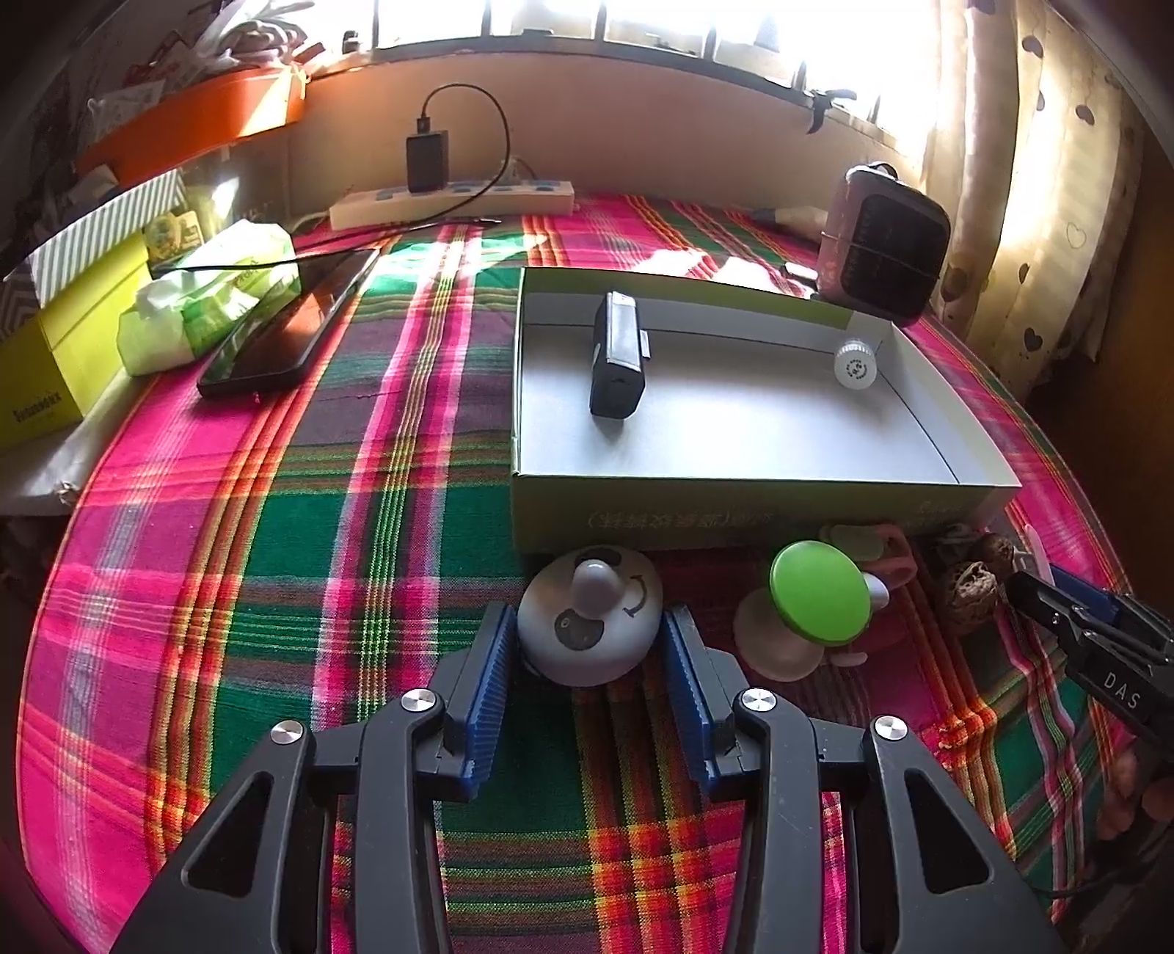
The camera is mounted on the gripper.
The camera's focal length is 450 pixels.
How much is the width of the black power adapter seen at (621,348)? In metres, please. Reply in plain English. A grasp on the black power adapter seen at (621,348) requires a jaw opening of about 0.022 meters.
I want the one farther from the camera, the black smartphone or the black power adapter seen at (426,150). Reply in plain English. Measured from the camera, the farther of the black smartphone and the black power adapter seen at (426,150) is the black power adapter.
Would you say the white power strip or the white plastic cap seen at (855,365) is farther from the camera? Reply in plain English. Comparing the white power strip with the white plastic cap seen at (855,365), the object at greater depth is the white power strip.
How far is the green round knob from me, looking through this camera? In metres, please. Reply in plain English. The range from the camera to the green round knob is 0.109 meters.
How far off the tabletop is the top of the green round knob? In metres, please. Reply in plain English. The top of the green round knob is 0.030 meters above the tabletop.
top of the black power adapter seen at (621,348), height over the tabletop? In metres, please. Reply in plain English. The top of the black power adapter seen at (621,348) is 0.030 meters above the tabletop.
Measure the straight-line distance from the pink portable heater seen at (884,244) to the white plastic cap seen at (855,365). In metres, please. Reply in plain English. A string stretched from the pink portable heater seen at (884,244) to the white plastic cap seen at (855,365) would measure 0.163 meters.
